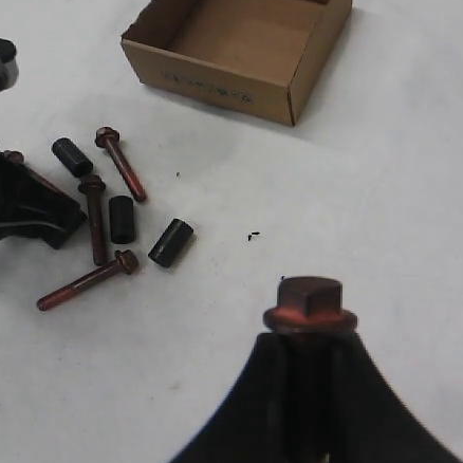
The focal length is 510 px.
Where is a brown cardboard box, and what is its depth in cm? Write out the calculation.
Location: (209, 84)
Endpoints: (124, 52), (331, 52)
Span in the image = 331 − 124 = 207 px
Actual span ≈ 17.2 cm
Distance = focal length × actual span / span in the image = 510 × 17.2 / 207 = 42.4 cm
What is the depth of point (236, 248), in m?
0.382
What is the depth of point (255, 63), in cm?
45.7
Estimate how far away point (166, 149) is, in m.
0.426
